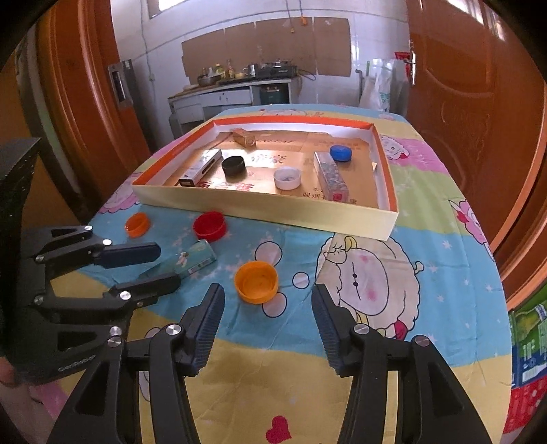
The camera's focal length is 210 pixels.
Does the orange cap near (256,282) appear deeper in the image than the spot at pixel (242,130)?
Nope

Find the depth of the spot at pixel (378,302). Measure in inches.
5.1 inches

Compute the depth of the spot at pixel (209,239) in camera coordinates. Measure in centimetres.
18.2 centimetres

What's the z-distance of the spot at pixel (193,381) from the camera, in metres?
0.104 metres

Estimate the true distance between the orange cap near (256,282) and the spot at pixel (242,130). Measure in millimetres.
274 millimetres

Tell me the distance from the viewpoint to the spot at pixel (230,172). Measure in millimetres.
252 millimetres

